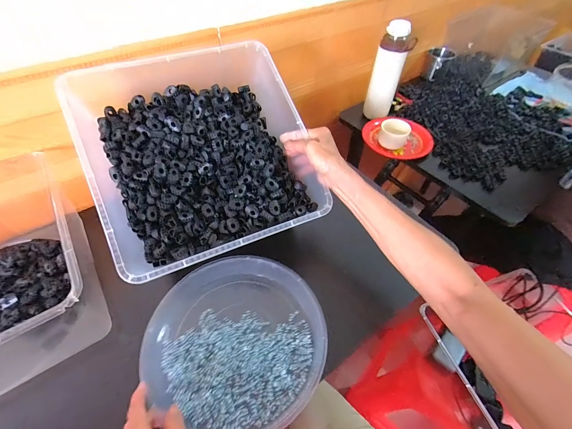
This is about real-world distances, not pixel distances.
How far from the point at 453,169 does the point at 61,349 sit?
0.795 metres

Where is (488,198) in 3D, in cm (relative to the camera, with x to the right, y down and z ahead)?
(43.9, -3.4, 59.8)

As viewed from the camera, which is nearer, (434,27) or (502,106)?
(502,106)

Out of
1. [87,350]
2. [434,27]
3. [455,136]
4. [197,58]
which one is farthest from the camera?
[434,27]

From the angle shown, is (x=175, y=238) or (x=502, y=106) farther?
(x=502, y=106)

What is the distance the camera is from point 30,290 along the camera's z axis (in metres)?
0.422

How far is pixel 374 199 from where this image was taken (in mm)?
377

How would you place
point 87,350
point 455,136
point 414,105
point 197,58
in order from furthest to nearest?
point 414,105, point 455,136, point 197,58, point 87,350

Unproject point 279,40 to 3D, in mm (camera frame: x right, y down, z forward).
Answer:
(-16, -445, 704)

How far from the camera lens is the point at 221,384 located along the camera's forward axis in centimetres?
35.4

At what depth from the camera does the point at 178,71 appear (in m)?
0.479

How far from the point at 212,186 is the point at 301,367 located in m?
0.287

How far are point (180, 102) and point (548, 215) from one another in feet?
2.885

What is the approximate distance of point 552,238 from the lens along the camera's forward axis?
70.4 centimetres

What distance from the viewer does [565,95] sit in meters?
0.836

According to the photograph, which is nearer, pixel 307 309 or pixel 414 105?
pixel 307 309

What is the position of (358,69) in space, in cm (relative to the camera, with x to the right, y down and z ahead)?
(20.1, -40.4, 76.7)

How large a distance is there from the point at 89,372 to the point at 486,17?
127.9cm

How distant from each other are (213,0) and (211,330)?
5.471 ft

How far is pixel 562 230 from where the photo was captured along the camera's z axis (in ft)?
2.240

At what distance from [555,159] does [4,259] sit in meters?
1.149

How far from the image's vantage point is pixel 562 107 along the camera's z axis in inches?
31.14

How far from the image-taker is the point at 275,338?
392mm
